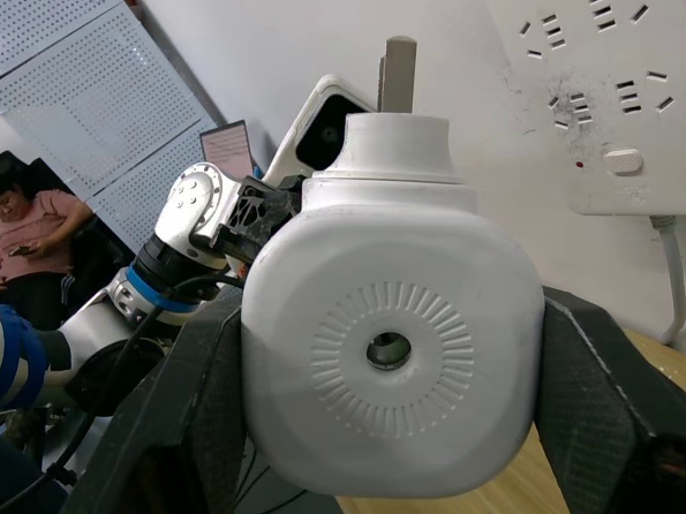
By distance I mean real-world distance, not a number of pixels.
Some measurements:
Input: What distance separates point (283, 178) from point (296, 400)?
Output: ~7.0 inches
Input: hey which is further back, point (391, 60) or point (567, 460)
Output: Point (391, 60)
Input: Can you tell how far point (283, 178) is from the camera?
Output: ~9.6 inches
Input: Judge whether point (296, 400) lies more than 2 inches away from the camera.
Output: Yes
